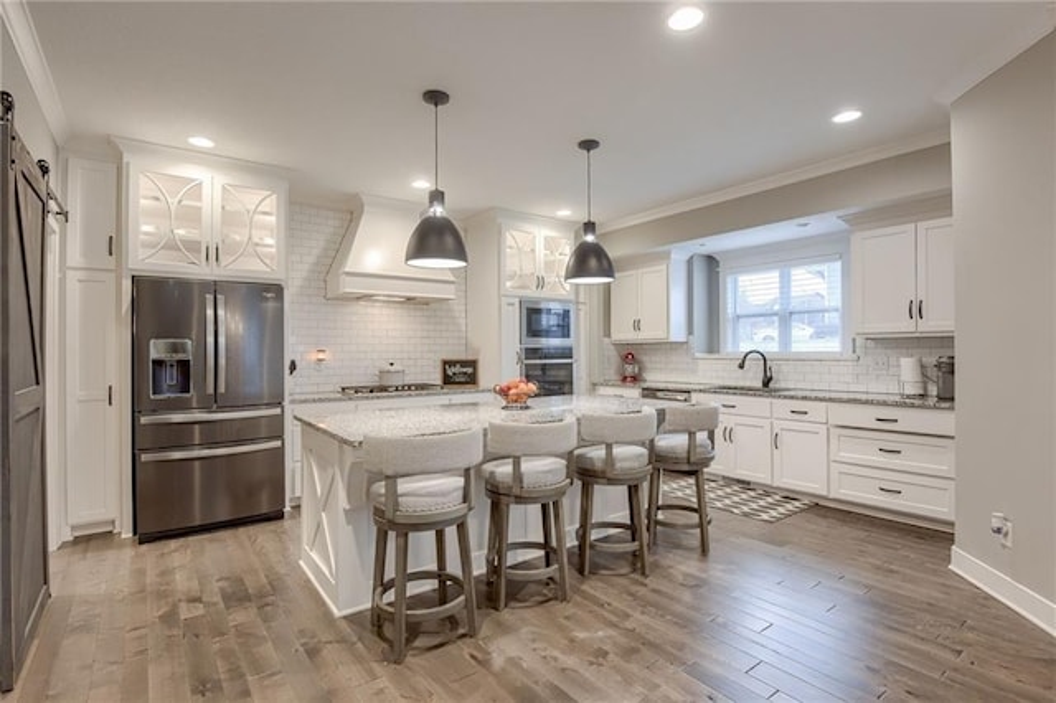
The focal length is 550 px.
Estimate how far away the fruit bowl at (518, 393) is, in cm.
343.8
